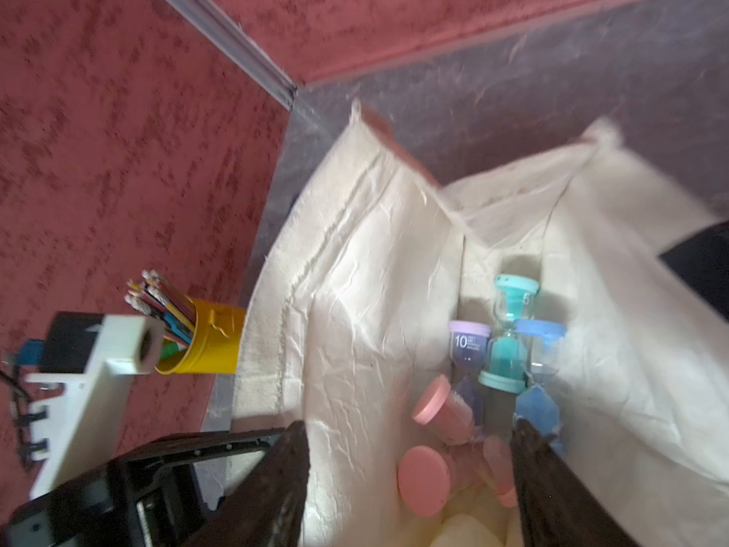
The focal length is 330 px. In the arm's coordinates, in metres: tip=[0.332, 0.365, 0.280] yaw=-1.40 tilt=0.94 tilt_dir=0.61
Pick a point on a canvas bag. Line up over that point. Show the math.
Canvas bag: pixel (725, 485)
Where the gripper would land: (545, 408)
Error right in the image ≈ 0.096 m
Error up in the image ≈ -0.025 m
Image right, in the arm's axes = (cos(yaw), sin(yaw)) = (cos(-1.40), sin(-1.40)) = (0.170, -0.985)
Image up, in the arm's axes = (-sin(yaw), cos(yaw)) = (0.985, 0.170)
Move = error right * image right + error up * image up = 0.096 * (0.170, -0.985) + (-0.025) * (0.985, 0.170) = (-0.008, -0.099) m
Goal = tip + move = (0.332, 0.365) + (-0.008, -0.099) = (0.324, 0.266) m
Distance to move = sqrt((-0.008)^2 + (-0.099)^2) = 0.099 m
Lined up to begin with (within 0.02 m)? 0.099 >= 0.02, so no
